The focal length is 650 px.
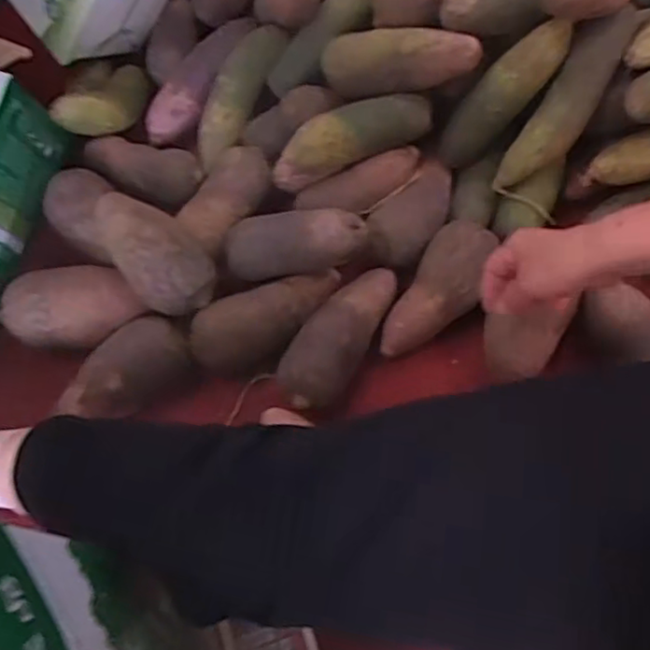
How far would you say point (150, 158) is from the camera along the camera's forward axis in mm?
783

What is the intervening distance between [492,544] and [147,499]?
0.207m

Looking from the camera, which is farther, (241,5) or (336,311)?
(241,5)

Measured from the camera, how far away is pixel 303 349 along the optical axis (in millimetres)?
652

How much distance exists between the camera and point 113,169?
79.7 centimetres

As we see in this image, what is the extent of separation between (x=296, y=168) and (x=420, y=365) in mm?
268

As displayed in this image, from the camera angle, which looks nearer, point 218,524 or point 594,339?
point 218,524

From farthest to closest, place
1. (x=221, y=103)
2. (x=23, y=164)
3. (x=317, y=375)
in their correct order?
(x=221, y=103) > (x=23, y=164) > (x=317, y=375)

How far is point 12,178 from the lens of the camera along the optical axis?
2.344 ft

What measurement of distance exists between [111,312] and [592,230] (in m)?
0.483

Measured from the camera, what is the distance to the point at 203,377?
2.251ft

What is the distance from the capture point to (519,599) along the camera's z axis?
0.351m

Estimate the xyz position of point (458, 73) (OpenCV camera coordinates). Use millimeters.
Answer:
(144, -273, 704)

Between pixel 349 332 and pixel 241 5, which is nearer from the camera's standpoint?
pixel 349 332

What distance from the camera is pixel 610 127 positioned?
73.7 centimetres

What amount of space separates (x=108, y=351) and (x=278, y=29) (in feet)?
1.489

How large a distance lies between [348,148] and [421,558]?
0.496 m

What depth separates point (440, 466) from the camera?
15.01 inches

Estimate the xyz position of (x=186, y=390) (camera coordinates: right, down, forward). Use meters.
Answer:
(-0.147, 0.070, 0.689)

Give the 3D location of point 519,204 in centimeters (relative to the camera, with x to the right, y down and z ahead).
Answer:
(22.2, -13.7, 73.8)

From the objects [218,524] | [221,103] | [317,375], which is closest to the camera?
[218,524]

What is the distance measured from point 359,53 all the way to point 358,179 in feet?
0.447

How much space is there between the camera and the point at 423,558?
366 mm
